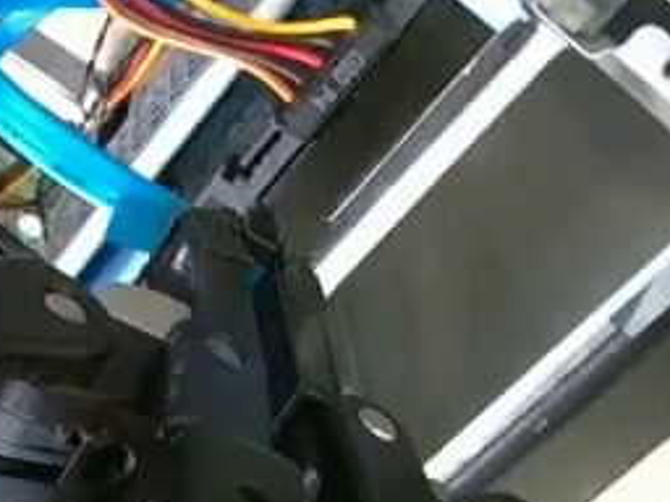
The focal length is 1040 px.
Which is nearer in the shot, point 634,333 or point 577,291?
point 634,333

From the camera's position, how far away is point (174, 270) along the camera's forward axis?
139 mm

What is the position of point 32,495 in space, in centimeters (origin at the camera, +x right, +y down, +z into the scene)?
(-3.1, 2.5, 10.4)

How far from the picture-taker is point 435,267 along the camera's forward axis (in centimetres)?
30.3

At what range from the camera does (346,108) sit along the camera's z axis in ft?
0.61

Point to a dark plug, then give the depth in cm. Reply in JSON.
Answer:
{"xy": [328, 66], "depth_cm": 17.4}

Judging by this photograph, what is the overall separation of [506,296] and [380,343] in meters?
0.06

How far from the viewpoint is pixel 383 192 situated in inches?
7.61

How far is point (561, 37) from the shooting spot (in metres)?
0.18

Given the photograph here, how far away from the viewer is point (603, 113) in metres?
0.27

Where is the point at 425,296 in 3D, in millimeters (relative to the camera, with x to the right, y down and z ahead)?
(24, 13, 297)

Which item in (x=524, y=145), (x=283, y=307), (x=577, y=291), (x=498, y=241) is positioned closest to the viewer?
(x=283, y=307)

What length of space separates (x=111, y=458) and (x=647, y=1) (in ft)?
0.40

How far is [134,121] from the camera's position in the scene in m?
0.22

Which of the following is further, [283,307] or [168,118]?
[168,118]

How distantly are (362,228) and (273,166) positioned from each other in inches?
0.80

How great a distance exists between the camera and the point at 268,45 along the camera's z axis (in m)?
0.17

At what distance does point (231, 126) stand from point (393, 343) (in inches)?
4.76
